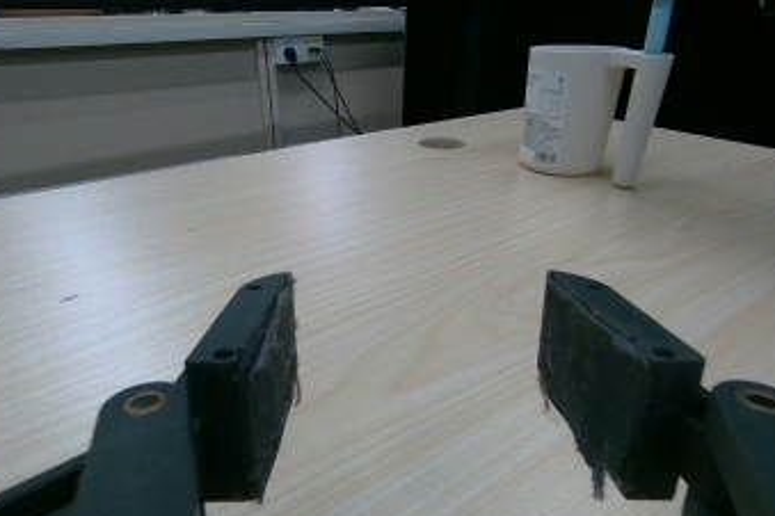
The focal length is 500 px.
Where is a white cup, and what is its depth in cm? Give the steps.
Position in the image: (577, 71)
Edge pixels: (582, 175), (603, 47)
Span in the image = sqrt((603 - 582)**2 + (175 - 47)**2) = 130 px
Physical span ~ 9.9 cm
Distance from the camera = focal length * physical span / span in the image = 500 * 9.9 / 130 = 38.1 cm
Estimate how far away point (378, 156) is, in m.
0.472
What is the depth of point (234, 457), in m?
0.074
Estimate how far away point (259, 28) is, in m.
1.484
